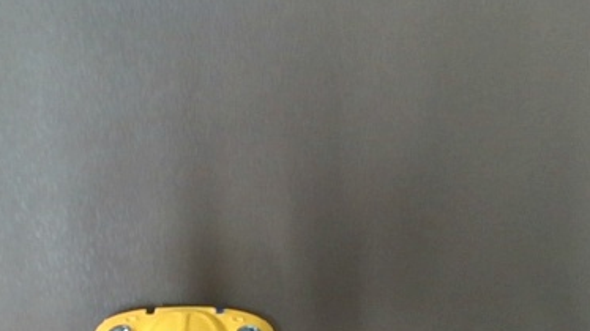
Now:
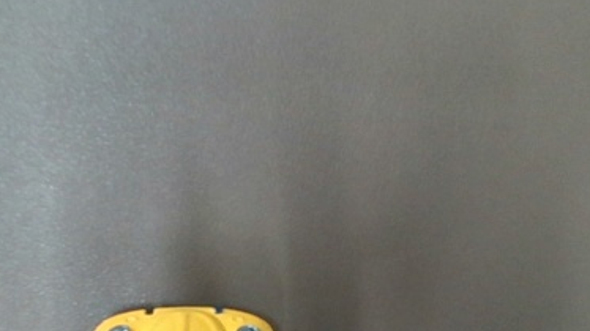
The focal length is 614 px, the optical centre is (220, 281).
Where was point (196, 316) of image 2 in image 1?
moved
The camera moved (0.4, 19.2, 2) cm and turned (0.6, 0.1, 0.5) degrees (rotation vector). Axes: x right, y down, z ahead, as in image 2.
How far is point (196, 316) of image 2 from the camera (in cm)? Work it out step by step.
Match in image 1: it moved, so can't triangulate
Depth ≈ 14.0 cm
